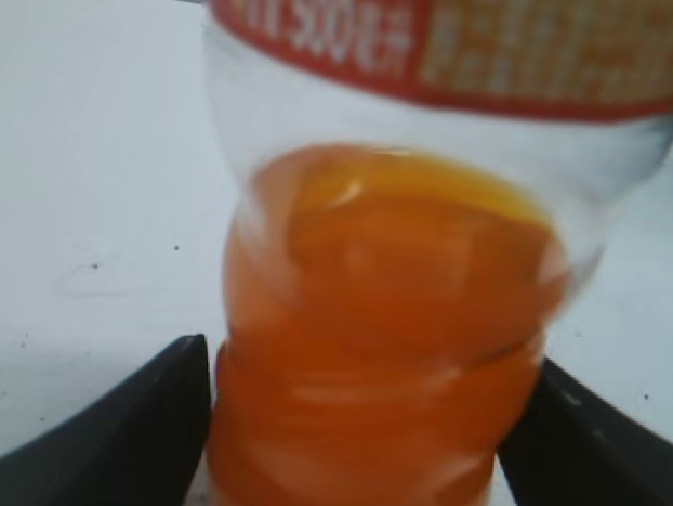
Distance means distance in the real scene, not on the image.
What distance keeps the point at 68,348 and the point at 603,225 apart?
0.237 metres

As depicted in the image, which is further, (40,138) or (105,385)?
(40,138)

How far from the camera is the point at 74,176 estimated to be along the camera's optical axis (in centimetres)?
25.1

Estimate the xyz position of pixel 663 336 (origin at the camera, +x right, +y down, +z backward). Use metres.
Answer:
(0.123, 0.031, -0.202)

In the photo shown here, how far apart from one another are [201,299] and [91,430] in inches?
4.66

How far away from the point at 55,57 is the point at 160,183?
0.591 feet

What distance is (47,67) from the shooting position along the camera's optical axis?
1.136ft

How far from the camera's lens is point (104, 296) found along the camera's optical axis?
0.192 meters

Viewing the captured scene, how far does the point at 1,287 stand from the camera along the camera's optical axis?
191 mm

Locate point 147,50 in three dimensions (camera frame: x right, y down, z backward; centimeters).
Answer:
(-13.7, -14.7, -38.5)

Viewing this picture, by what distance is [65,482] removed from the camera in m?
0.066

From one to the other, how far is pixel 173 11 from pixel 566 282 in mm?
415

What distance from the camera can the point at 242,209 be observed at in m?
0.236

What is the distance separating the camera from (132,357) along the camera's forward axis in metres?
0.172

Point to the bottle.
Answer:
(383, 349)

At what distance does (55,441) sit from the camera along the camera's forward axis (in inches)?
2.91

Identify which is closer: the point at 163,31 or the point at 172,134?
the point at 172,134

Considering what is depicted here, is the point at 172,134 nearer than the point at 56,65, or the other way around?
the point at 172,134
